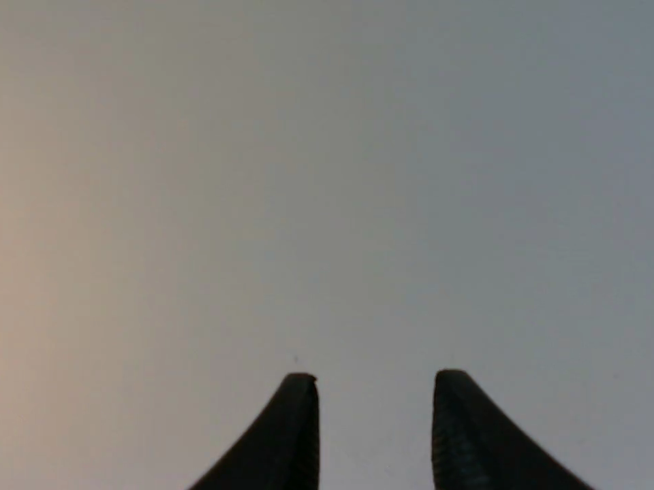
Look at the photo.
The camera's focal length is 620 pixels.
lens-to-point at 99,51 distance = 61.5 centimetres.
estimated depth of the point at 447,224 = 56.2 centimetres.
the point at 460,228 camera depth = 56.0 centimetres.
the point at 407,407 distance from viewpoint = 60.1 centimetres.
